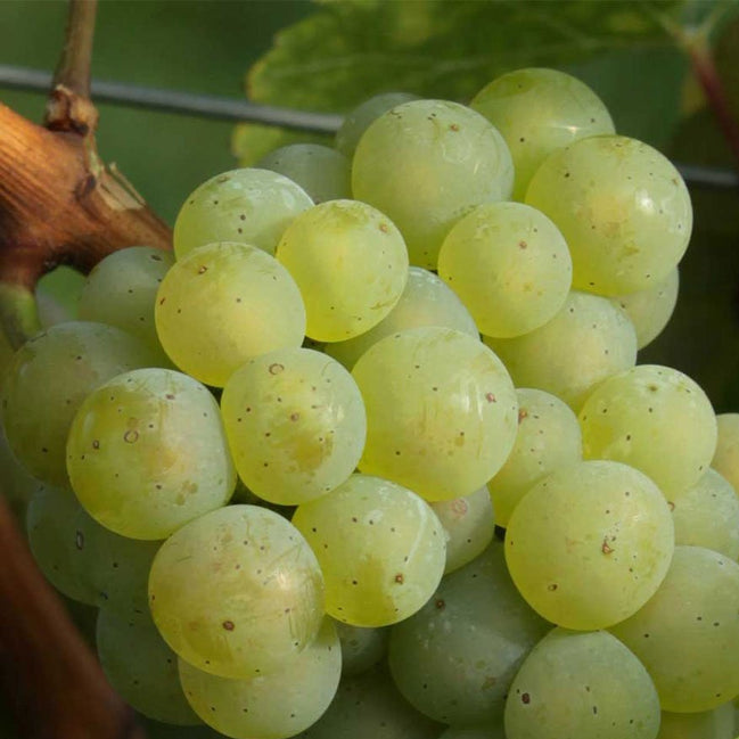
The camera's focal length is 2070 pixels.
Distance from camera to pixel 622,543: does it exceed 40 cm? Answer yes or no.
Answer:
No.
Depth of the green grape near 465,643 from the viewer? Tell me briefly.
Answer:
Close to 16.3 cm.
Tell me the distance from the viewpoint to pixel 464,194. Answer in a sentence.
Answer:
I'd estimate 16.8 cm.
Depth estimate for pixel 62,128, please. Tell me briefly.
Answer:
About 17.6 cm from the camera.
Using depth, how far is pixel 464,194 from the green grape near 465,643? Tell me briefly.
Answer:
Roughly 3.6 cm.
